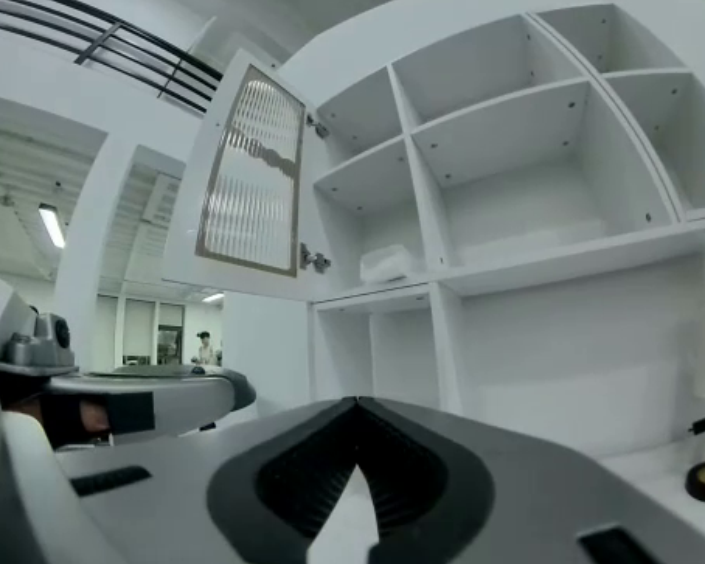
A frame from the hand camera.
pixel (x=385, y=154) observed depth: 50.5 cm
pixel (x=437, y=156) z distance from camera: 50.2 cm
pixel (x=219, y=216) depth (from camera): 37.7 cm
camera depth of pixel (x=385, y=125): 74.6 cm
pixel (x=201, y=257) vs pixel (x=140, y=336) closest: pixel (x=201, y=257)
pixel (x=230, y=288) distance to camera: 36.9 cm
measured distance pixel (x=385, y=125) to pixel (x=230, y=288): 75.4 cm
